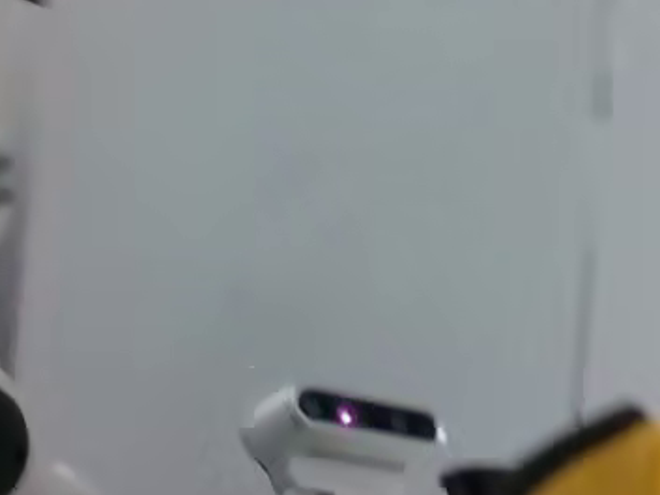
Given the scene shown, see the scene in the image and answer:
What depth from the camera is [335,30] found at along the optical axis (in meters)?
0.768

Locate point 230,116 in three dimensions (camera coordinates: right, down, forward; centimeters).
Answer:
(-6.7, -8.9, 77.4)

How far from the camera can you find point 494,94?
763mm

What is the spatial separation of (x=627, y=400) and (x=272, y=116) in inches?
12.14

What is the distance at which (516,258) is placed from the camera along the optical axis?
2.507 feet

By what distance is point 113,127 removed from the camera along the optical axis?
2.554 feet

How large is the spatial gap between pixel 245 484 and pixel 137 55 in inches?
11.87

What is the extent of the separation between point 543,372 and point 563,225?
10.1cm

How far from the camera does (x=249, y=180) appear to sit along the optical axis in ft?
2.539

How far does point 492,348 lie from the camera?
0.766 metres

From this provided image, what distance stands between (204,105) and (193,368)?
0.590ft

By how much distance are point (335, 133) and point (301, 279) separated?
0.102 metres

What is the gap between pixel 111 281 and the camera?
0.780 m

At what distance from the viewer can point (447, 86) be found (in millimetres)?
764

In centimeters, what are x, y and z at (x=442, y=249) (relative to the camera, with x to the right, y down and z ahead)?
(7.6, 0.1, 76.7)

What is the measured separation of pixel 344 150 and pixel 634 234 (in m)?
0.205

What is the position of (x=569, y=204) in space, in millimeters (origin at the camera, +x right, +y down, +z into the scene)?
(163, -29, 762)

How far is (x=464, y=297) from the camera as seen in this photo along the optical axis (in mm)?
767
